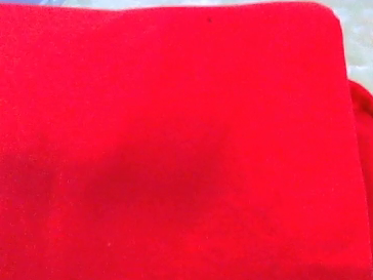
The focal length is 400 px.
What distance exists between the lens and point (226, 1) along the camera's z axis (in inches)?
14.71

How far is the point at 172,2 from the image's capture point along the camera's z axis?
0.381 meters

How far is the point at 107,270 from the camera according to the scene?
0.433 feet

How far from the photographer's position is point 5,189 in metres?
0.155

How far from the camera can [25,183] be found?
15.5cm

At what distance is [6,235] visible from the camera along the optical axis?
143 mm

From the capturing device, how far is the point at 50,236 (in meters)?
0.141

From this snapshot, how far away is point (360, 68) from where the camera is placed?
0.288 m

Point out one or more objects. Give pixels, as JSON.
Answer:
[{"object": "t-shirts", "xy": [132, 200]}]
